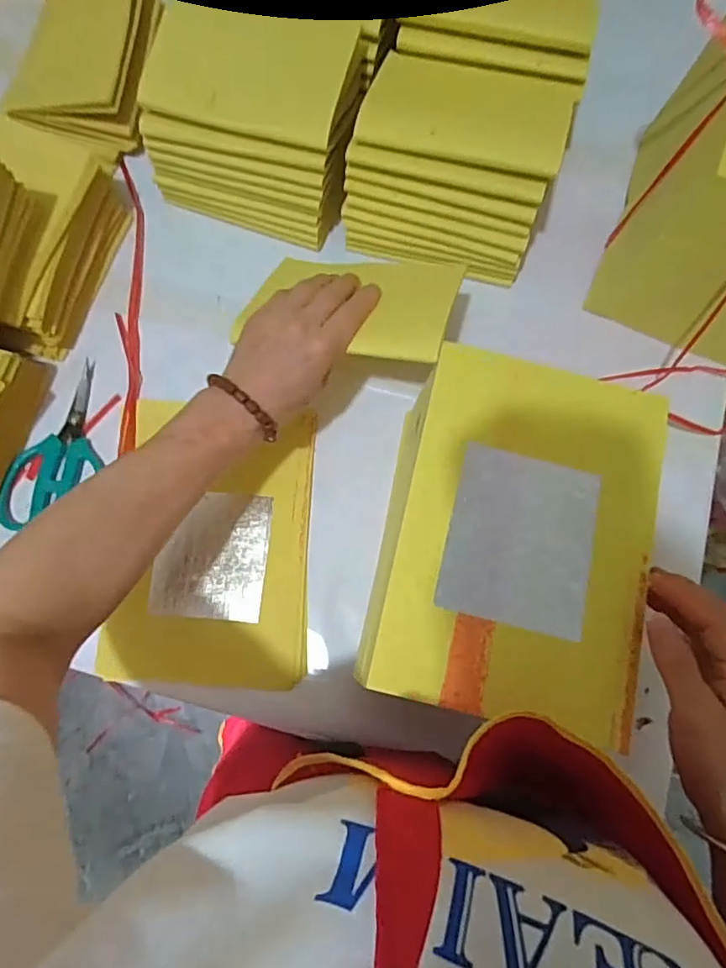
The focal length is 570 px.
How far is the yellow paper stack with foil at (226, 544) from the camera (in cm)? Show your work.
Opposite edges: (292, 423), (292, 687)
Actual size ≈ 21.6 cm
Size in pixels = 687 − 423 = 264 px
Distance from the camera = focal length × actual size ÷ size in pixels = 570 × 21.6 ÷ 264 = 46.6 cm
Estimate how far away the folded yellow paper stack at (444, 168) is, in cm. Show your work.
Opposite edges: (353, 129), (556, 176)
Actual size ≈ 17.9 cm
Size in pixels = √((556 − 353)² + (176 − 129)²) = 208 px
Distance from the camera = focal length × actual size ÷ size in pixels = 570 × 17.9 ÷ 208 = 49.1 cm
